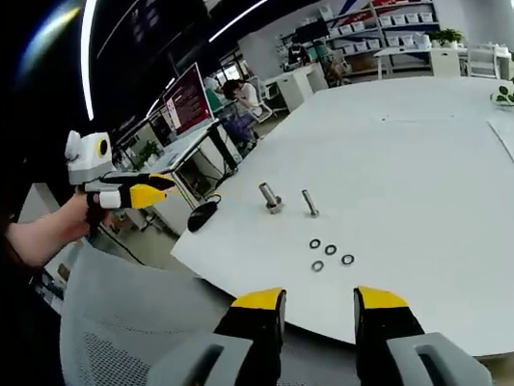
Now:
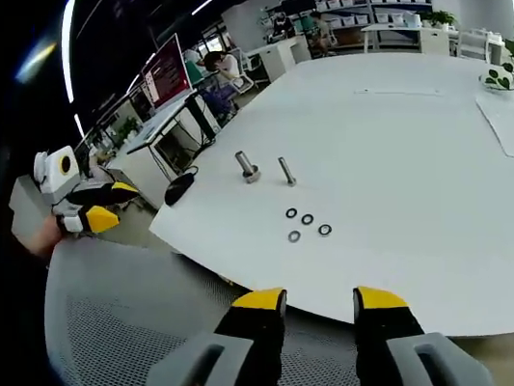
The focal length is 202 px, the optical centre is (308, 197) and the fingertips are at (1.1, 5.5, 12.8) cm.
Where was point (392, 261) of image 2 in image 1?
[412, 287]
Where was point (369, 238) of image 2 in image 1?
[391, 266]
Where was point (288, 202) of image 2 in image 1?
[312, 233]
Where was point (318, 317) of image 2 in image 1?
[331, 342]
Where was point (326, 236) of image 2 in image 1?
[349, 266]
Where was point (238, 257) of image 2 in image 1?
[262, 284]
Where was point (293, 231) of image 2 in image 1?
[317, 261]
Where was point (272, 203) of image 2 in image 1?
[295, 234]
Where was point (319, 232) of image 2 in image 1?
[342, 262]
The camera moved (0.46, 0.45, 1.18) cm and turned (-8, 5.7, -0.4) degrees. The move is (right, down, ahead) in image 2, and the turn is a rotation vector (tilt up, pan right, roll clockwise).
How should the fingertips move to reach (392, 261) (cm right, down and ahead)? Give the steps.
In image 1: (412, 287)
Lens distortion: too large to triangulate
Depth by eye ≈ 22.5 cm
Right of the camera ≈ 10.3 cm
Down from the camera ≈ 8.0 cm
From the fingertips = (right, down, depth) − fingertips = (10.3, 8.0, 22.5) − (1.1, 5.5, 12.8) = (9.2, 2.5, 9.7) cm
Between the fingers? no
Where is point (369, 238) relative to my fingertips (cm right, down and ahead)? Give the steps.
In image 1: (391, 266)
Lens distortion: too large to triangulate
Depth by eye ≈ 25.5 cm
Right of the camera ≈ 8.1 cm
Down from the camera ≈ 5.5 cm
From the fingertips = (right, down, depth) − fingertips = (8.1, 5.5, 25.5) − (1.1, 5.5, 12.8) = (7.0, 0.0, 12.7) cm
Between the fingers? no
